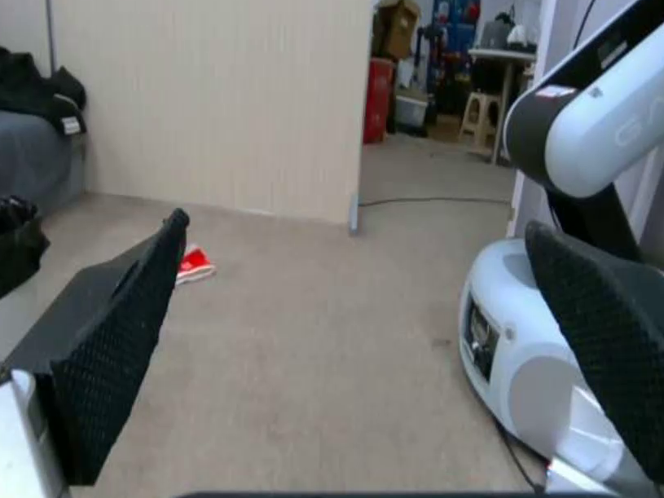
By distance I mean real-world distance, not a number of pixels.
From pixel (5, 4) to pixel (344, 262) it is 154 centimetres.
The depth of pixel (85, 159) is 172 centimetres.
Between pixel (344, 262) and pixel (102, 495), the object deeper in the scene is pixel (344, 262).
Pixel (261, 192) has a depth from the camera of 177 centimetres.
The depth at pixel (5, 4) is 156 centimetres.
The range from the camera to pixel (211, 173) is 174 centimetres.
